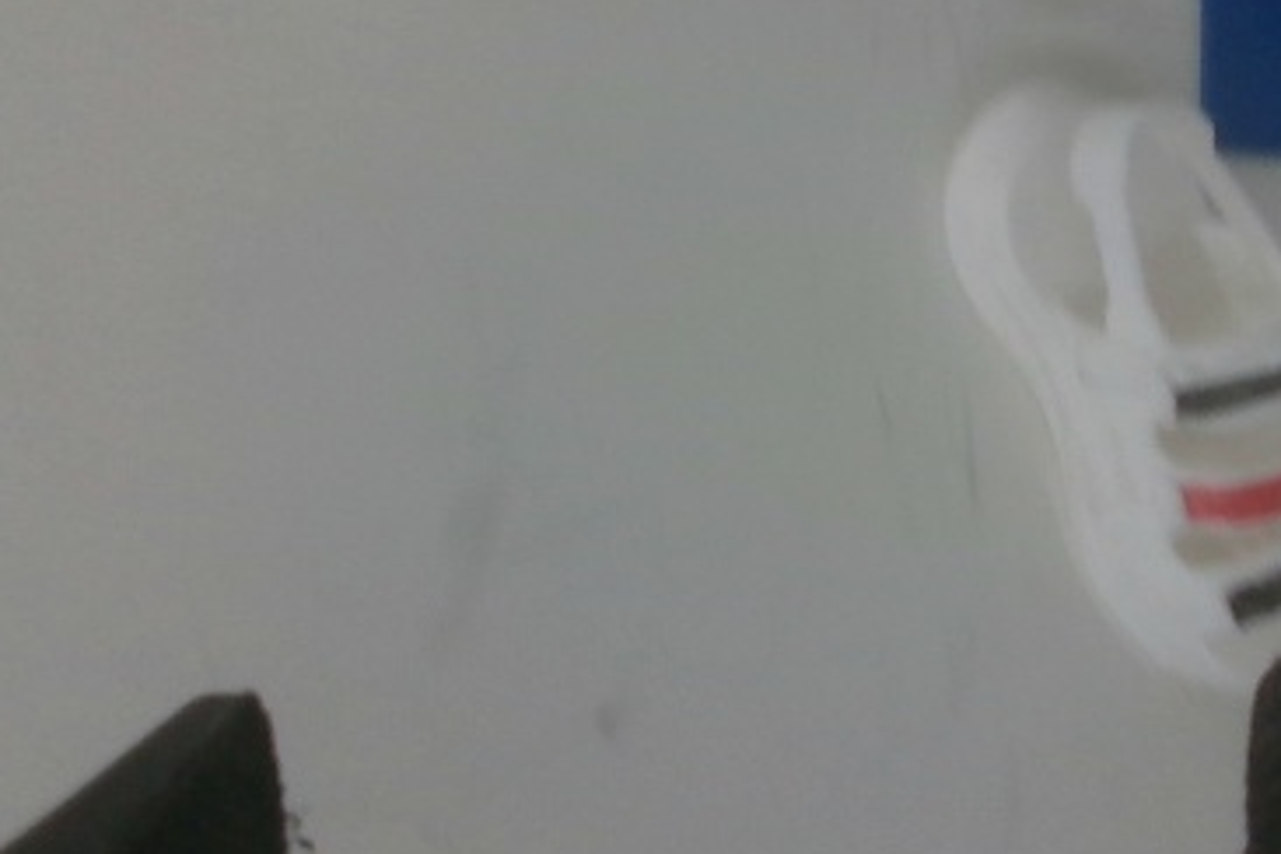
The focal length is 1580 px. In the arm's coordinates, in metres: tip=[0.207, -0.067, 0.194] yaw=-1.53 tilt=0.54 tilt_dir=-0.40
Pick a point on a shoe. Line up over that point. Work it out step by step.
Shoe: pixel (1184, 404)
Going straight down, the gripper lands at: (528, 656)
Error right in the image: about 0.115 m
Error up in the image: about 0.040 m
Image right, in the arm's axes = (cos(yaw), sin(yaw)) = (cos(-1.53), sin(-1.53)) = (0.041, -0.999)
Image up, in the arm's axes = (-sin(yaw), cos(yaw)) = (0.999, 0.041)
Move = error right * image right + error up * image up = 0.115 * (0.041, -0.999) + 0.040 * (0.999, 0.041) = (0.045, -0.113) m
Target = tip + move = (0.207, -0.067) + (0.045, -0.113) = (0.252, -0.180) m
Distance to move = sqrt(0.045^2 + (-0.113)^2) = 0.122 m
Lined up before the move (within 0.02 m)? 0.122 >= 0.02, so no
